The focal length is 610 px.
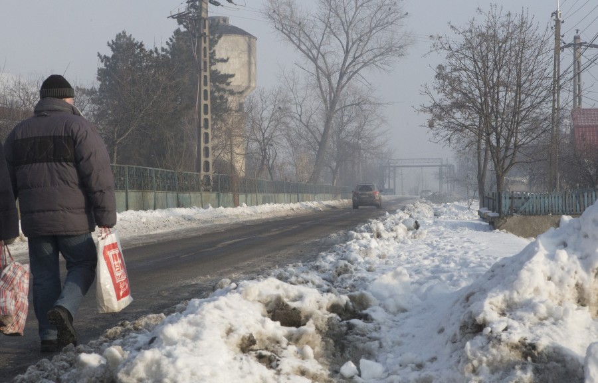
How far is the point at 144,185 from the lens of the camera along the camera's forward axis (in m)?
24.0

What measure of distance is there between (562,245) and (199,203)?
25419 millimetres

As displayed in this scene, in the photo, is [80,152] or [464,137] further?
[464,137]

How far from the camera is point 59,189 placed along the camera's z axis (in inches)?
174

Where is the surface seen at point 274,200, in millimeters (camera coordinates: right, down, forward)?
(-1713, 633, 43031)

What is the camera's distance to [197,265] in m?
9.47

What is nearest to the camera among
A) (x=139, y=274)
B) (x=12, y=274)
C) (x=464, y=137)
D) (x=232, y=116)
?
(x=12, y=274)

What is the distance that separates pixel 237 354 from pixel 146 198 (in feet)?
69.4

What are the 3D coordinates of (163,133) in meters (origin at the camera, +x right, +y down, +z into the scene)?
(-8.08, -3.42, 36.25)

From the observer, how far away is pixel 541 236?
4.75 metres

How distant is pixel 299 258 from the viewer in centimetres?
1037

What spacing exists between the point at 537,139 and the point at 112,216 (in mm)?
19688

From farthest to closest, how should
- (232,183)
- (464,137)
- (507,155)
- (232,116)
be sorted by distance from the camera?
1. (232,116)
2. (232,183)
3. (464,137)
4. (507,155)

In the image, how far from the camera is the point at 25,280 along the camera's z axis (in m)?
4.16

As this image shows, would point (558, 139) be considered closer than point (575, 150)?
Yes

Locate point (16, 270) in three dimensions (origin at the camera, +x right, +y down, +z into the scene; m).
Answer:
(-1.90, 0.54, 4.11)

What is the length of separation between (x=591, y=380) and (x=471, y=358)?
0.65 meters

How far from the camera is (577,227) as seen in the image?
15.2 feet

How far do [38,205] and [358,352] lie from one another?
8.39ft

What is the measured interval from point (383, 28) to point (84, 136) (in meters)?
46.3

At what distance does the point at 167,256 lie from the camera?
10.8 meters

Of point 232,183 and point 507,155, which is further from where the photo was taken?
point 232,183

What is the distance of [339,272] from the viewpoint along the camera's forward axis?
714 cm
